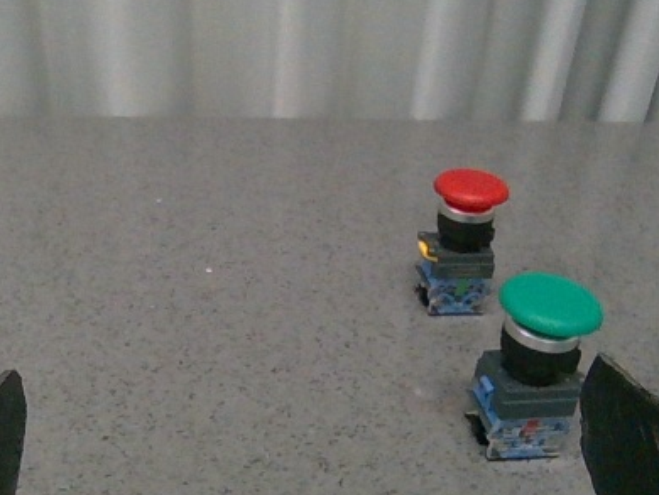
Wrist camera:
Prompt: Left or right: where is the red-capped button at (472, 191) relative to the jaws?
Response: My answer: right.

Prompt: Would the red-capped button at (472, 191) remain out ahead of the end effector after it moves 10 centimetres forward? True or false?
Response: true

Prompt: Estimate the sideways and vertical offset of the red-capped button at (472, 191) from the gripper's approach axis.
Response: The gripper should go 11.7 centimetres to the right and 8.5 centimetres down.

